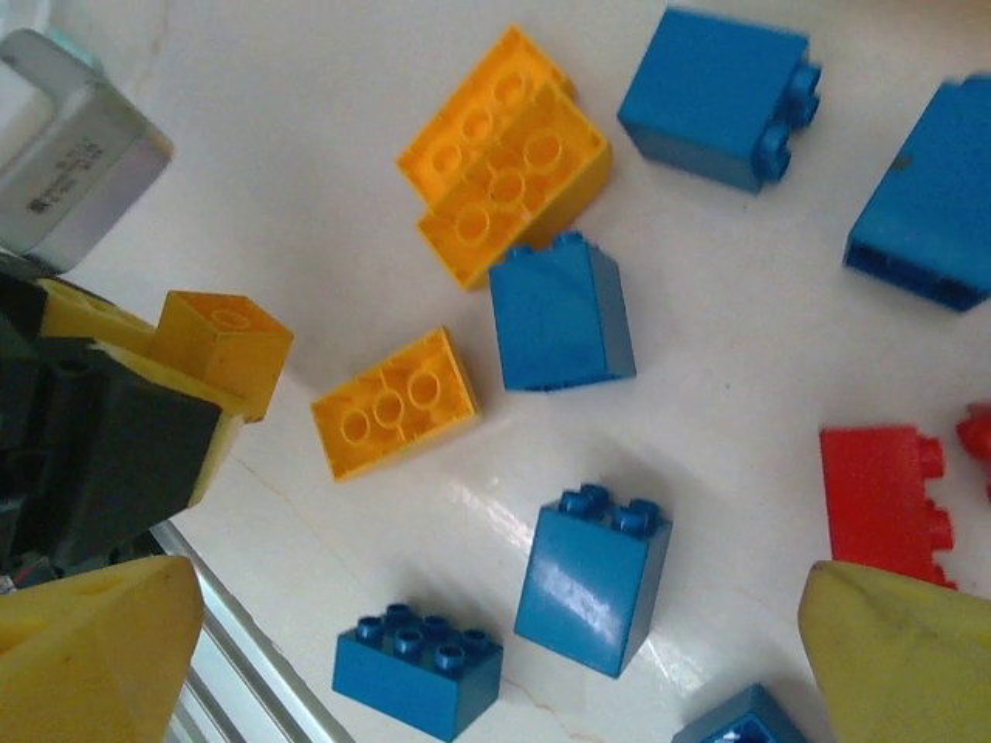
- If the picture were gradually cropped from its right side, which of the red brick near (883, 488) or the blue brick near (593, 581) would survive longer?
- The blue brick.
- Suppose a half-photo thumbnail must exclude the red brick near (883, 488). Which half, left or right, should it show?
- Left.
